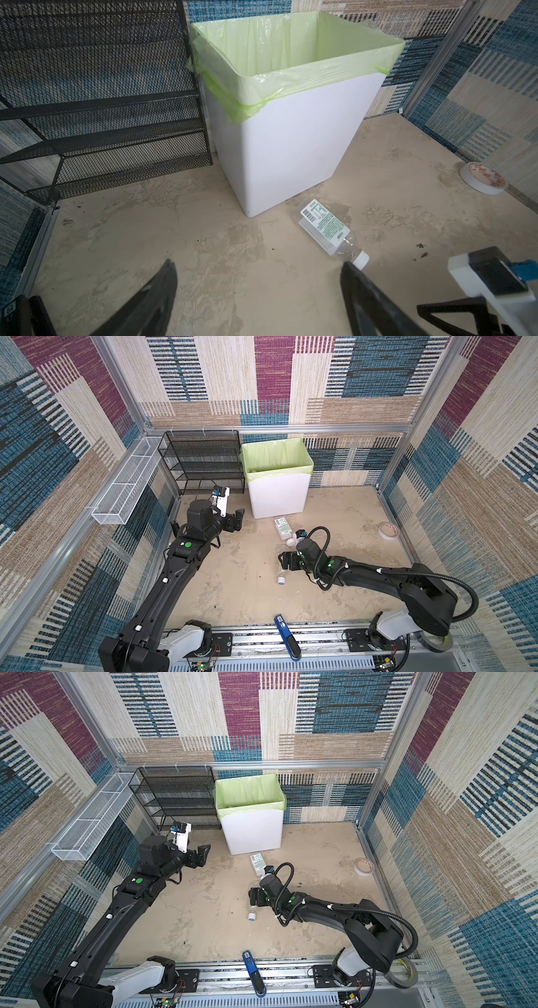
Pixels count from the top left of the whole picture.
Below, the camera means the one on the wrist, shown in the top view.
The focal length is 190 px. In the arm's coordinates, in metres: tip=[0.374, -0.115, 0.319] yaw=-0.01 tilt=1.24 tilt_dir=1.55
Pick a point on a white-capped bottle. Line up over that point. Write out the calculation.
White-capped bottle: pixel (335, 232)
Spot straight below the gripper: (251, 333)
Gap right in the image ≈ 0.166 m
Gap up in the image ≈ 0.140 m
Image right, in the arm's axes = (cos(yaw), sin(yaw)) = (cos(-0.01), sin(-0.01)) = (1.000, -0.010)
Image up, in the arm's axes = (-sin(yaw), cos(yaw)) = (0.010, 1.000)
Move = gap right × image right + gap up × image up = 0.166 × (1.000, -0.010) + 0.140 × (0.010, 1.000) = (0.167, 0.138) m
New position = tip + move = (0.374, -0.115) + (0.167, 0.138) = (0.541, 0.023) m
Distance to move = √(0.167² + 0.138²) = 0.217 m
Lined up already (within 0.02 m)? 0.217 ≥ 0.02, so no
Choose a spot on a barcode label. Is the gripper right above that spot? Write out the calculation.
Barcode label: pixel (315, 214)
Spot straight below the gripper: (251, 333)
Gap right in the image ≈ 0.134 m
Gap up in the image ≈ 0.178 m
Image right, in the arm's axes = (cos(yaw), sin(yaw)) = (cos(-0.01), sin(-0.01)) = (1.000, -0.010)
Image up, in the arm's axes = (-sin(yaw), cos(yaw)) = (0.010, 1.000)
Move = gap right × image right + gap up × image up = 0.134 × (1.000, -0.010) + 0.178 × (0.010, 1.000) = (0.136, 0.177) m
New position = tip + move = (0.374, -0.115) + (0.136, 0.177) = (0.510, 0.062) m
Distance to move = √(0.136² + 0.177²) = 0.223 m
Lined up (within 0.02 m)? 0.223 ≥ 0.02, so no
